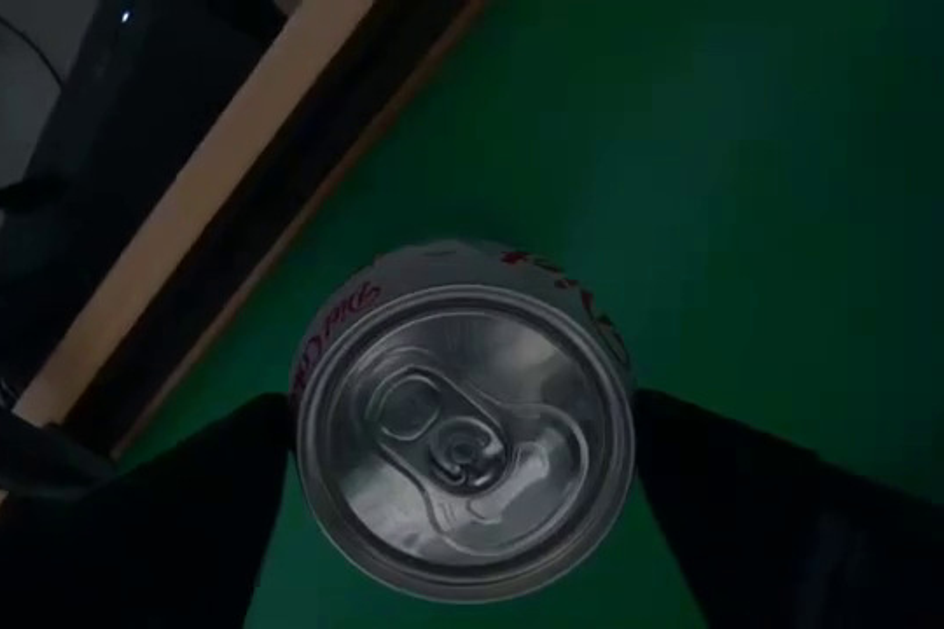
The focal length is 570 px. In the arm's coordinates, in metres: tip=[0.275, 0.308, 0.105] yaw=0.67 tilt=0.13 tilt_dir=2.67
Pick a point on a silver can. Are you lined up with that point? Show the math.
Silver can: pixel (460, 373)
Going straight down, the gripper lands at: (457, 419)
Offset right in the picture ≈ 0.000 m
Offset up in the picture ≈ 0.011 m
Picture right, in the arm's axes = (cos(yaw), sin(yaw)) = (cos(0.67), sin(0.67)) = (0.784, 0.621)
Picture up, in the arm's axes = (-sin(yaw), cos(yaw)) = (-0.621, 0.784)
Move = offset right × picture right + offset up × picture up = 0.000 × (0.784, 0.621) + 0.011 × (-0.621, 0.784) = (-0.007, 0.009) m
Target = tip + move = (0.275, 0.308) + (-0.007, 0.009) = (0.268, 0.317) m
Length of the move = √((-0.007)² + 0.009²) = 0.011 m
Lined up (within 0.02 m)? 0.011 < 0.02, so yes
